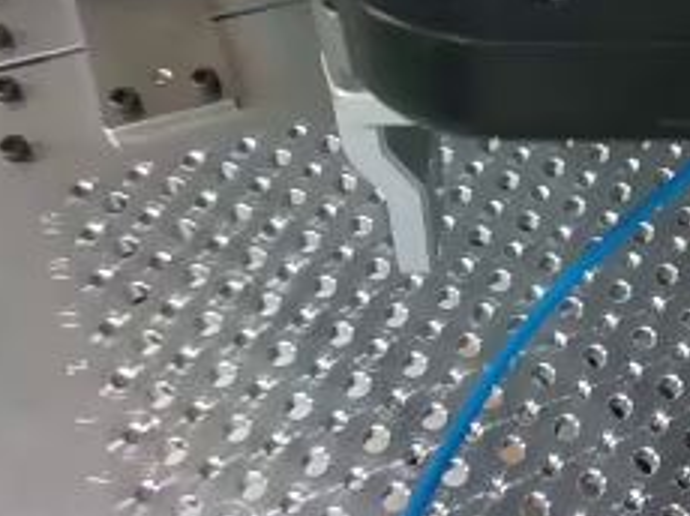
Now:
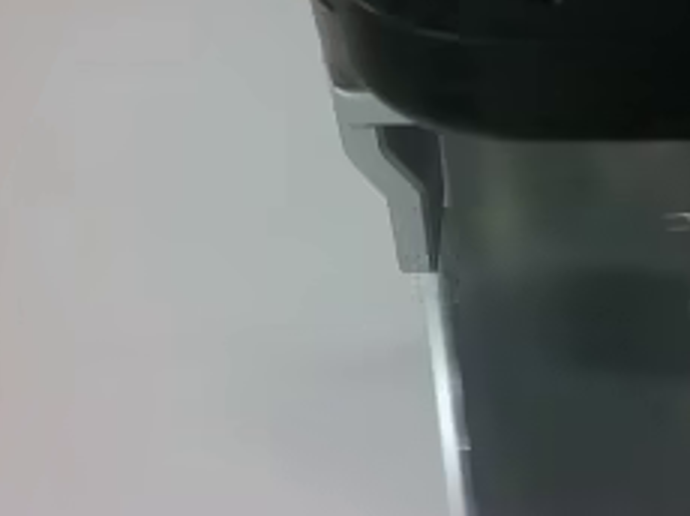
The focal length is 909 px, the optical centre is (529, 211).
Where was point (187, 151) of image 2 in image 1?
out of view
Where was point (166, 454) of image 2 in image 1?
out of view
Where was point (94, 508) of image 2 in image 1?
out of view
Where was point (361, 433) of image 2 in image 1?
out of view
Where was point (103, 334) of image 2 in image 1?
out of view
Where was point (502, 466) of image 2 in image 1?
out of view
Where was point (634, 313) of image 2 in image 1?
out of view
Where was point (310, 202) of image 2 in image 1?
out of view
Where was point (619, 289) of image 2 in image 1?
out of view
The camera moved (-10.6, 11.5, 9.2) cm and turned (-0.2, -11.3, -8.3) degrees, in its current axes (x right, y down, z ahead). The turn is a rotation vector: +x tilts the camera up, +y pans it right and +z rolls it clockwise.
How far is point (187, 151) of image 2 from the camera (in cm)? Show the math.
In image 1: out of view, so can't triangulate
Estimated depth ≈ 20.1 cm
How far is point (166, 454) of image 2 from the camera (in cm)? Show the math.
In image 1: out of view, so can't triangulate
Estimated depth ≈ 16.0 cm
